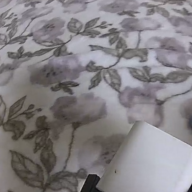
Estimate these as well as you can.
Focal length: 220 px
**Question:** Distance from camera to the spot at pixel <167, 8>: does it exceed 170 mm?
**Answer:** yes

**Question:** Estimate depth: the white plastic cube-shaped charger block at <154, 167>.
**Answer:** 98 mm

**Question:** How long would a straight line from the spot at pixel <181, 78> to the white plastic cube-shaped charger block at <154, 167> be?
**Answer:** 197 mm

**Question:** Depth estimate for the spot at pixel <97, 87>, please.
**Answer:** 279 mm

